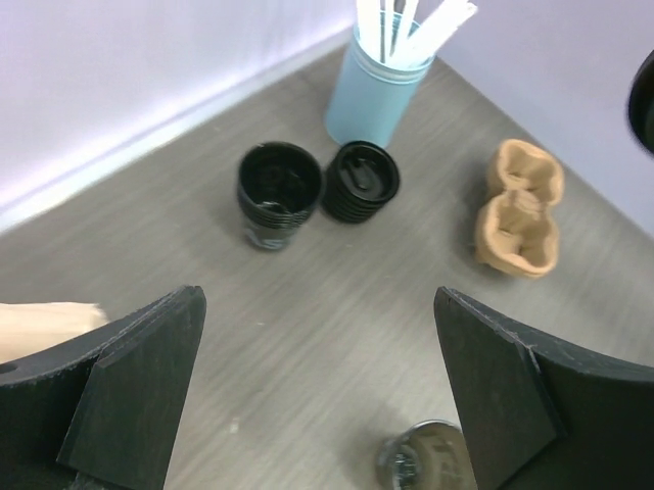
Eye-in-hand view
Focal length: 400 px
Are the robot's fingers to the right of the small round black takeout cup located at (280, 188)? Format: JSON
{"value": true}
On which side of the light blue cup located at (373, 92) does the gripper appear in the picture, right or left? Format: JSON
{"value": "left"}
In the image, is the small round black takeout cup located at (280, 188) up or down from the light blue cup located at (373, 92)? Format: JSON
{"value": "down"}
